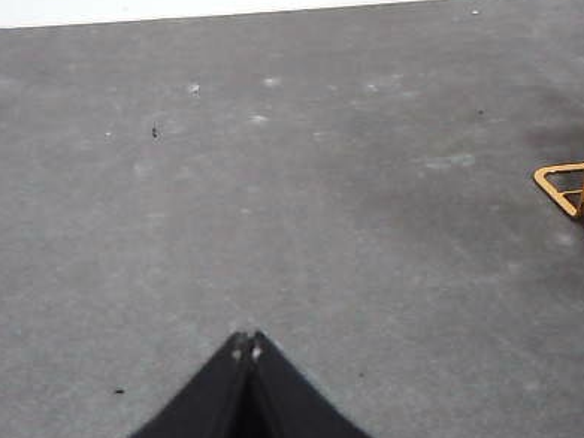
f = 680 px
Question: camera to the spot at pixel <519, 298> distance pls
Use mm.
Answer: 329 mm

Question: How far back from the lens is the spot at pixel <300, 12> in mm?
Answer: 711 mm

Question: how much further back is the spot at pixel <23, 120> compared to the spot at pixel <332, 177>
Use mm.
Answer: 78 mm

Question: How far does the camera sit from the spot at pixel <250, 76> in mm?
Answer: 571 mm

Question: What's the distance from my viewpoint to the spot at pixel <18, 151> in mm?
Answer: 463 mm

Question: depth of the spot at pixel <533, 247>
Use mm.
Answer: 363 mm

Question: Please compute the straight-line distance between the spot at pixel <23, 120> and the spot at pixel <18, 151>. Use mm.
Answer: 53 mm

